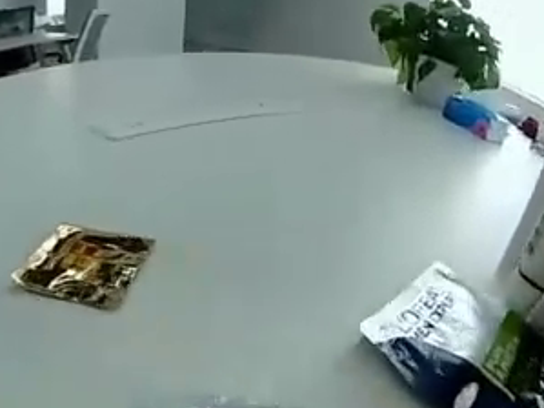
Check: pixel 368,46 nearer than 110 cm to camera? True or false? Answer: false
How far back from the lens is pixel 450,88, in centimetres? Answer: roughly 89.6 cm
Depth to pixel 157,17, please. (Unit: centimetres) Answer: roughly 262.8 cm
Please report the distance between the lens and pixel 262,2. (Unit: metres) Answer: roughly 2.954 m
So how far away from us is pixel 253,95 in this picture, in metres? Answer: roughly 0.608 m
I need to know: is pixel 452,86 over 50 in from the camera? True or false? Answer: false
